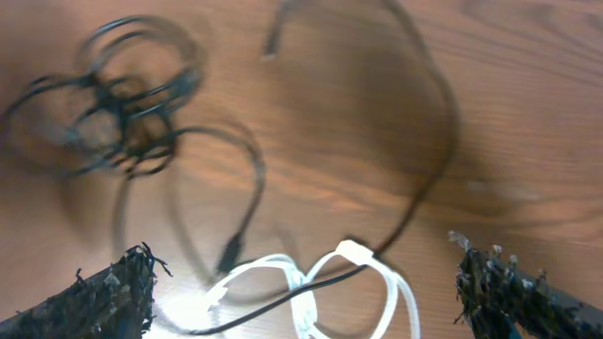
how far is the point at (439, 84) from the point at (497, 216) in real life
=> 15.6 cm.
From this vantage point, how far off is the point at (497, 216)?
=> 32.7 cm.
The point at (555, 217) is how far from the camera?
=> 33.4 cm.
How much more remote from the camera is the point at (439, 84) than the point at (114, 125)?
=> 4.8 cm.
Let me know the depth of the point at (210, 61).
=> 31.9 cm.
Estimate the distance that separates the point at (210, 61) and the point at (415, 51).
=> 22.8 cm.
